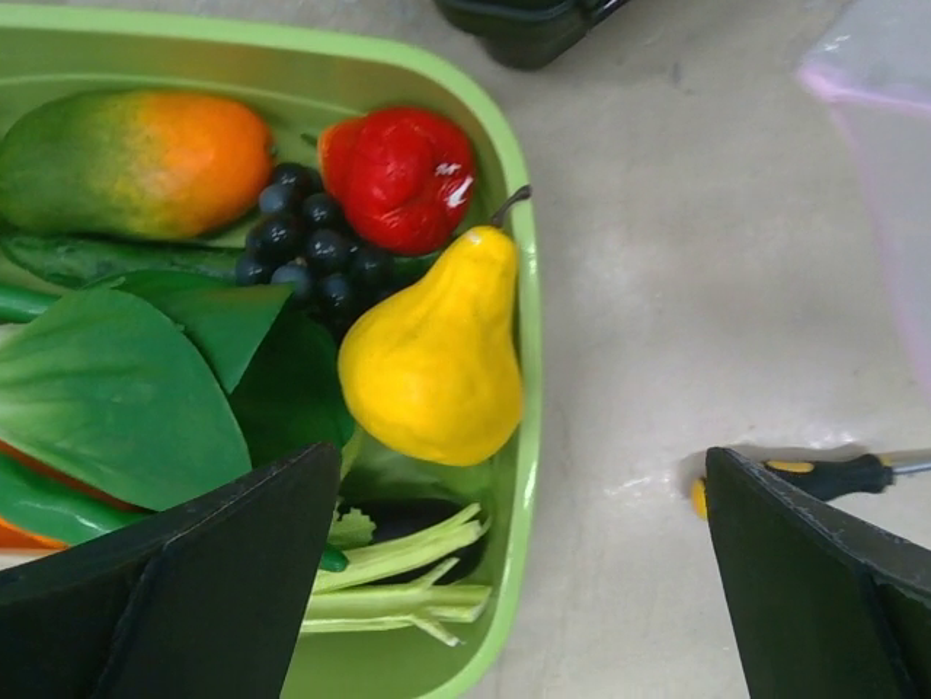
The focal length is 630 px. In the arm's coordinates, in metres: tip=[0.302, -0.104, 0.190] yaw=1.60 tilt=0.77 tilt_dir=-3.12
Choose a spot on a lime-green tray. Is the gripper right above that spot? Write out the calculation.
Lime-green tray: pixel (13, 54)
Spot straight below the gripper: (530, 396)
Offset right in the picture ≈ -0.203 m
Offset up in the picture ≈ 0.133 m
Picture right, in the arm's axes = (cos(yaw), sin(yaw)) = (cos(1.60), sin(1.60)) = (-0.029, 1.000)
Picture up, in the arm's axes = (-sin(yaw), cos(yaw)) = (-1.000, -0.029)
Move = offset right × picture right + offset up × picture up = -0.203 × (-0.029, 1.000) + 0.133 × (-1.000, -0.029) = (-0.127, -0.207) m
New position = tip + move = (0.302, -0.104) + (-0.127, -0.207) = (0.175, -0.311) m
Length of the move = √((-0.127)² + (-0.207)²) = 0.243 m
Lined up (within 0.02 m)? 0.243 ≥ 0.02, so no
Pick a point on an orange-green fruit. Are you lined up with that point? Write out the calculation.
Orange-green fruit: pixel (133, 163)
Spot straight below the gripper: (530, 396)
Offset right in the picture ≈ -0.164 m
Offset up in the picture ≈ 0.093 m
Picture right, in the arm's axes = (cos(yaw), sin(yaw)) = (cos(1.60), sin(1.60)) = (-0.029, 1.000)
Picture up, in the arm's axes = (-sin(yaw), cos(yaw)) = (-1.000, -0.029)
Move = offset right × picture right + offset up × picture up = -0.164 × (-0.029, 1.000) + 0.093 × (-1.000, -0.029) = (-0.088, -0.167) m
New position = tip + move = (0.302, -0.104) + (-0.088, -0.167) = (0.214, -0.271) m
Length of the move = √((-0.088)² + (-0.167)²) = 0.189 m
Lined up (within 0.02 m)? 0.189 ≥ 0.02, so no
